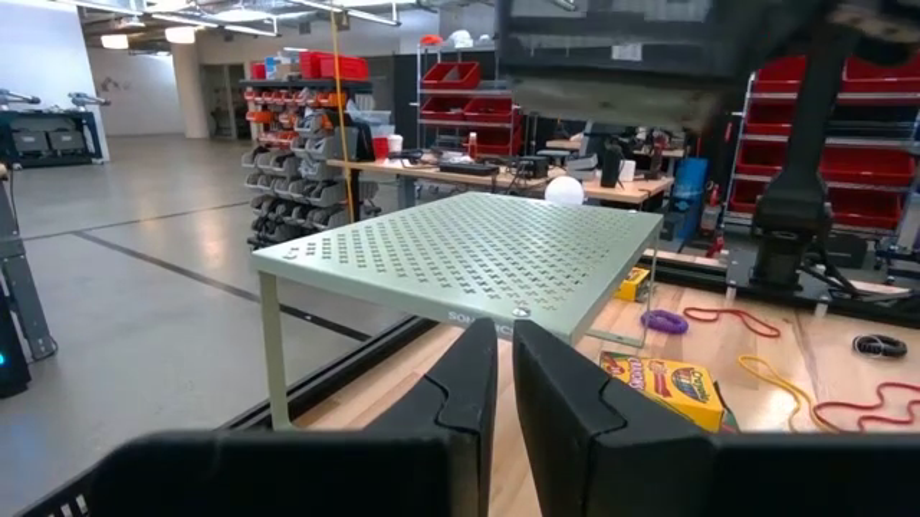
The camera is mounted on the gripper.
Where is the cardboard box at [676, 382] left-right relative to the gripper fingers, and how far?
17.7 centimeters right.
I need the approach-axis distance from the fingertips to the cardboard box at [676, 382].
Estimated 25.4 centimeters.
